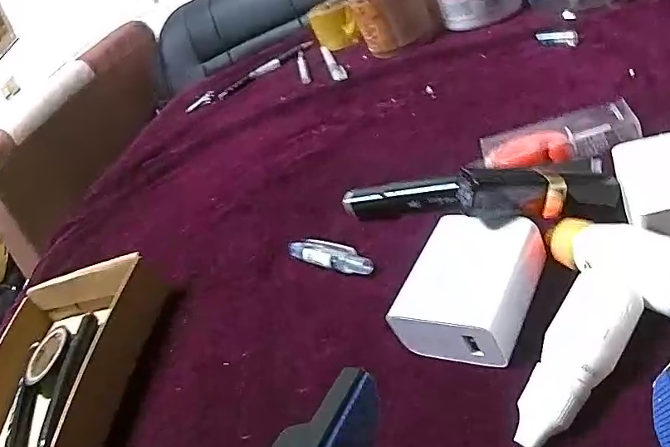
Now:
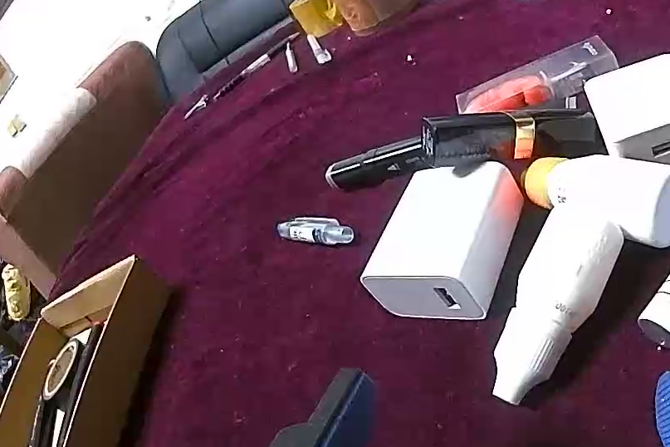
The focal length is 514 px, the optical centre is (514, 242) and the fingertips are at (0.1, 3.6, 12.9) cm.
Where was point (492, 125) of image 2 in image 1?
[526, 182]
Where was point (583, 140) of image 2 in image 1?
[605, 205]
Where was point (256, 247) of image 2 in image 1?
[264, 260]
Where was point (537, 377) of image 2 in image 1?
[557, 428]
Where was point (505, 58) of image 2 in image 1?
[527, 106]
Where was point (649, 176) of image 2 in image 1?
out of view
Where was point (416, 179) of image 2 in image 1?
[443, 223]
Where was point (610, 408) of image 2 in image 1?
out of view
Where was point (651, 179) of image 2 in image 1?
out of view
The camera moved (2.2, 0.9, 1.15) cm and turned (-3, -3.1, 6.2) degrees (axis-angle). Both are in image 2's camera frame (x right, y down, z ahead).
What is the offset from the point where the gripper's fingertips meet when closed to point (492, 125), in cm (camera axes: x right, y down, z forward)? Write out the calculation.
In image 1: (526, 182)
Lens distortion: small
Without the rotation = (526, 182) rotated by (3, 3.1, -6.2) degrees = (546, 152)
Disparity in x = 546 − 492 = 54 px
Pixels from centre = 546 − 514 = 32 px
Depth = (focal length × move right − pixels from centre × move ahead) ÷ disparity = (514 × 2.2 − 32 × 1.15) ÷ 54 = (1130.8 − 36.8) ÷ 54 = 1094 ÷ 54 = 20.3 cm
Right of the camera = (x − centre x) × depth ÷ focal length = (492 − 514) × 20.3 ÷ 514 = -0.9 cm
Down from the camera = (y − centre y) × depth ÷ focal length = (125 − 242) × 20.3 ÷ 514 = -4.6 cm
From the fingertips = (right, down, depth) − fingertips = (-0.9, -4.6, 20.3) − (0.1, 3.6, 12.9) = (-1.0, -8.2, 7.4) cm
Is that point where the fingertips would close? no
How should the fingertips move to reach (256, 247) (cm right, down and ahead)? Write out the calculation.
In image 1: (264, 260)
Lens distortion: too large to triangulate
Depth ≈ 28.2 cm
Right of the camera ≈ -15.6 cm
Down from the camera ≈ 0.3 cm
From the fingertips = (right, down, depth) − fingertips = (-15.6, 0.3, 28.2) − (0.1, 3.6, 12.9) = (-15.7, -3.3, 15.3) cm
Is that point where the fingertips would close? no
